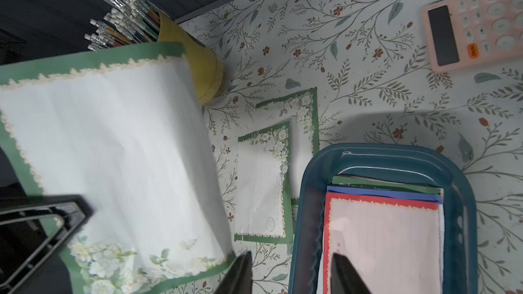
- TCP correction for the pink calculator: Right: 23.6 centimeters and up: 9.1 centimeters.
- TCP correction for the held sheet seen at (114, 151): Left: 11.8 centimeters and up: 1.6 centimeters.
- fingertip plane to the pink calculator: 21.1 centimeters.
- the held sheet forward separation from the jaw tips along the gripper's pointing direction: 6.4 centimeters.
